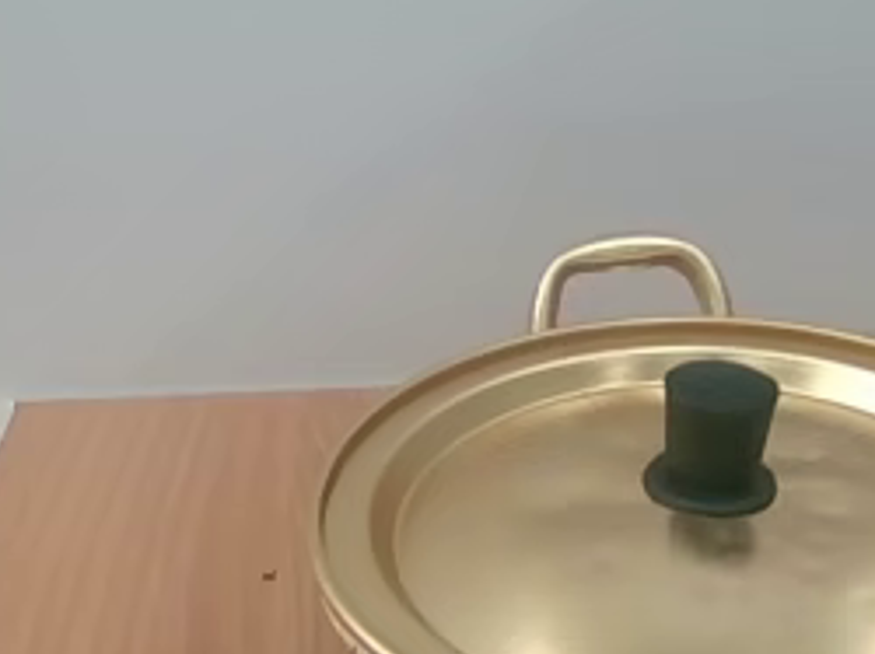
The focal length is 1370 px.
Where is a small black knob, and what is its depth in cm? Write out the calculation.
Location: (708, 473)
Opposite edges: (709, 515), (714, 362)
Size in the image = √((714 - 709)² + (515 - 362)²) = 153 px
Real size ≈ 3.1 cm
Distance = focal length × real size / size in the image = 1370 × 3.1 / 153 = 27.8 cm
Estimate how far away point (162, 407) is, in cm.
48.7
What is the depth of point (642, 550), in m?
0.267
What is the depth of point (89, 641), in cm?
37.2
